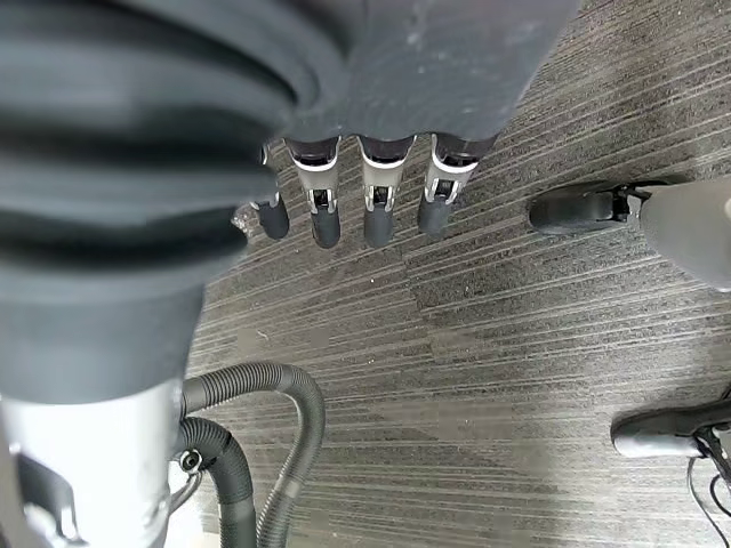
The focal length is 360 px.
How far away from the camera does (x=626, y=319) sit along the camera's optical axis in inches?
19.75

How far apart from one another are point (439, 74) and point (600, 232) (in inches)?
21.08

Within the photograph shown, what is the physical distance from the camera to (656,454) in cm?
51.9

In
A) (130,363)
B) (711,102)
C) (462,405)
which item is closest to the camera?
(130,363)

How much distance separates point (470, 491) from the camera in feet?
2.269

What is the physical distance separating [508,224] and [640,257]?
0.553ft

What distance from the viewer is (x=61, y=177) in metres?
0.044

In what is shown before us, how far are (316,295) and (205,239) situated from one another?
0.677 meters

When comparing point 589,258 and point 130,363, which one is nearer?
point 130,363

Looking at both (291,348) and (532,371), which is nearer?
(532,371)

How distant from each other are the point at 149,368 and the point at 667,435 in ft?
2.190

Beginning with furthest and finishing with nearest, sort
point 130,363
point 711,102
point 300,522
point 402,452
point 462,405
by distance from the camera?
1. point 300,522
2. point 402,452
3. point 462,405
4. point 711,102
5. point 130,363

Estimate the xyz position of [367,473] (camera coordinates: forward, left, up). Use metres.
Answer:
(0.803, -0.044, -0.404)

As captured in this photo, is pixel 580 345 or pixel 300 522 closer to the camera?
pixel 580 345

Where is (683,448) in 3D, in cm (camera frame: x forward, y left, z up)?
(48.2, -45.6, -21.2)

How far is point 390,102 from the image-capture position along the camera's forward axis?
78 millimetres

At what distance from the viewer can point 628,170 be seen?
18.06 inches

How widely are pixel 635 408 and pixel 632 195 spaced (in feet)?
1.031

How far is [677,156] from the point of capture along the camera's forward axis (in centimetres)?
43.4

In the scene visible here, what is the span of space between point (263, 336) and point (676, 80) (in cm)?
80.4

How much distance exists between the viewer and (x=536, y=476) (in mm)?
622

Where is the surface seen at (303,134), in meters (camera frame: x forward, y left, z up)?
(0.088, 0.011, 0.039)

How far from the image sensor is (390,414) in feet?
2.400
